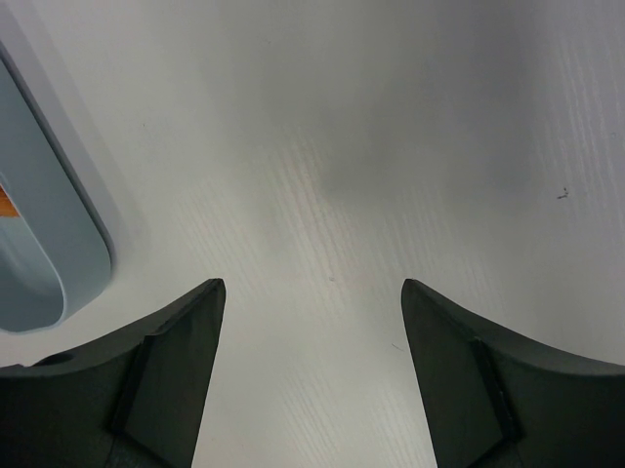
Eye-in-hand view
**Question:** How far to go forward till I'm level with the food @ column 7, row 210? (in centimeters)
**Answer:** 7.5

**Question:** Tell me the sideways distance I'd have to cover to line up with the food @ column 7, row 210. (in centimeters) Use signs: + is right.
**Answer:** -18.0

